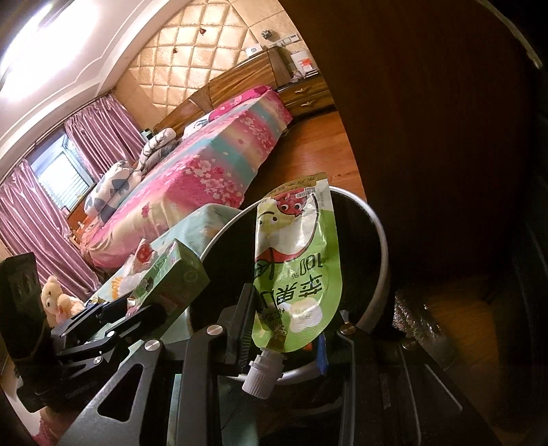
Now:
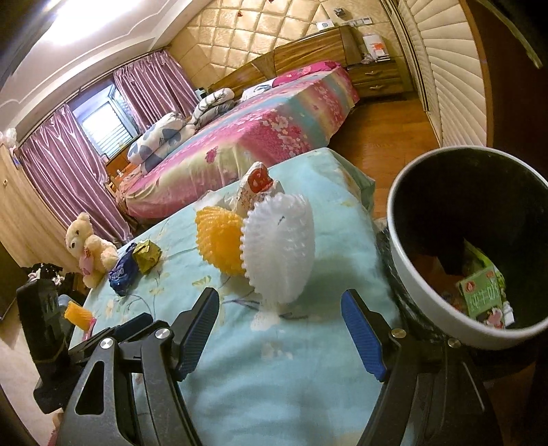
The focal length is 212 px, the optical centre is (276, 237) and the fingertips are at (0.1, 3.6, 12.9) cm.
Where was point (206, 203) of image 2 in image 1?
[126, 268]
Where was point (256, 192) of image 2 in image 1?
[143, 262]
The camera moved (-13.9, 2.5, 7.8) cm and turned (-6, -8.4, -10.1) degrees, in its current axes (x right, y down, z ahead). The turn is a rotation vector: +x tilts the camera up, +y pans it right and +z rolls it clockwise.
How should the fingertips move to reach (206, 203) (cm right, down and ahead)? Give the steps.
Match in image 1: (126, 268)
Lens distortion: too large to triangulate
Depth ≈ 30.7 cm
Right of the camera ≈ -10.7 cm
Down from the camera ≈ -5.1 cm
From the fingertips = (right, down, depth) − fingertips = (-10.7, -5.1, 30.7) − (0.1, 3.6, 12.9) = (-10.8, -8.7, 17.8) cm
Between the fingers? no
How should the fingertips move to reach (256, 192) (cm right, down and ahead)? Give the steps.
Match in image 1: (143, 262)
Lens distortion: too large to triangulate
Depth ≈ 22.2 cm
Right of the camera = (x − centre x) × depth / focal length = (256 − 276) × 22.2 / 212 = -2.1 cm
Down from the camera = (y − centre y) × depth / focal length = (192 − 237) × 22.2 / 212 = -4.7 cm
From the fingertips = (right, down, depth) − fingertips = (-2.1, -4.7, 22.2) − (0.1, 3.6, 12.9) = (-2.2, -8.3, 9.3) cm
Between the fingers? no
